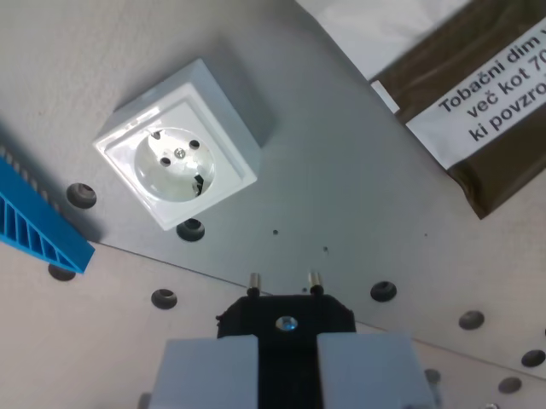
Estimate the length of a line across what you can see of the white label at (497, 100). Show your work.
Actual size ≈ 3.4 cm
Opposite edges: (475, 71), (515, 123)
Size in the image = √((515 - 475)² + (123 - 71)²) = 66 px
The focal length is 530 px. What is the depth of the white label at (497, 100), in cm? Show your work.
Depth = focal length · actual size / size in the image = 530 · 3.4 / 66 = 27.3 cm
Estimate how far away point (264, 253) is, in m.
0.343
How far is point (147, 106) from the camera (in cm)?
25.4
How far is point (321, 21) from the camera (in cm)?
26.4
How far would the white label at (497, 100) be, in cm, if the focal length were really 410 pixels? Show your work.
Depth = focal length · actual size / size in the image = 410 · 3.4 / 66 = 21.1 cm
